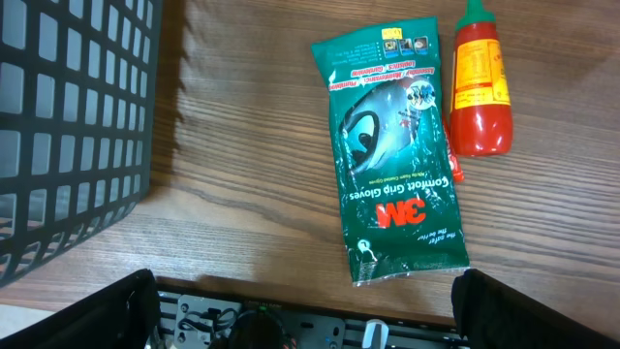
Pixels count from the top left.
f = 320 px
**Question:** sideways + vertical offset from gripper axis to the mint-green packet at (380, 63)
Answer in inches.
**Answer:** Right: 2.9 inches, then up: 1.2 inches.

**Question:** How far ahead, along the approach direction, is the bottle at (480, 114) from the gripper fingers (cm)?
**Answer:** 24.8 centimetres.

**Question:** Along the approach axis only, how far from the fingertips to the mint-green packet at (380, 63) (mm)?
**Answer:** 288 millimetres.

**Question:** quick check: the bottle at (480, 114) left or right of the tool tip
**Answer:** Right.

